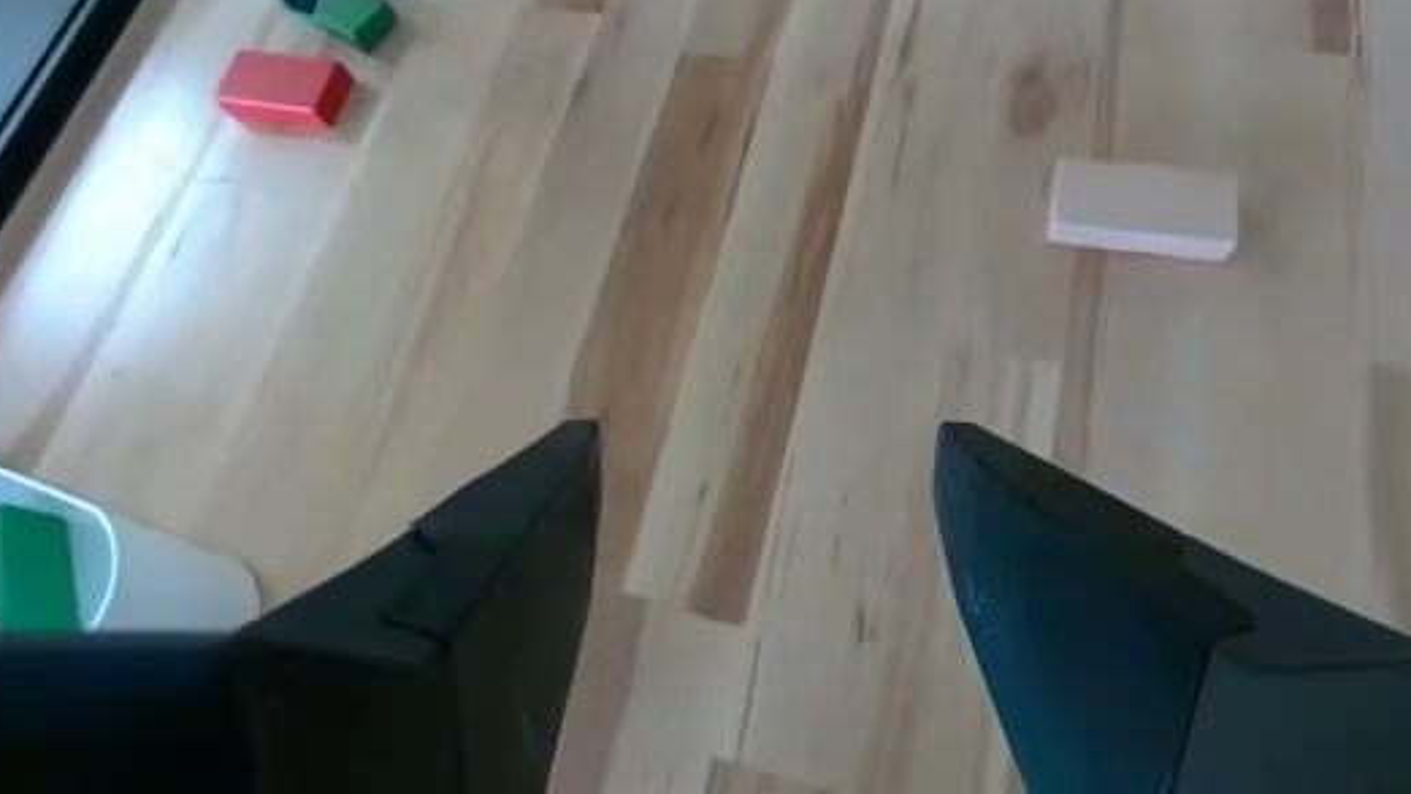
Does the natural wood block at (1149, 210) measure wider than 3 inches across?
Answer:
no
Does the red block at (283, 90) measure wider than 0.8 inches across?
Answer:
yes
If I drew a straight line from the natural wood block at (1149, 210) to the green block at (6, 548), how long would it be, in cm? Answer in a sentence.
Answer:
As the crow flies, the natural wood block at (1149, 210) to the green block at (6, 548) is 43.0 centimetres.
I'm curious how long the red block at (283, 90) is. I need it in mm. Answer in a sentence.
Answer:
In real life, the red block at (283, 90) is about 65 millimetres long.
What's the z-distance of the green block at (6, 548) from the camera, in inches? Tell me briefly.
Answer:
The depth of the green block at (6, 548) is 12.4 inches.
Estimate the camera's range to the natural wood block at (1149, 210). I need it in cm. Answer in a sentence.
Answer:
The natural wood block at (1149, 210) has a depth from the camera of 31.0 centimetres.
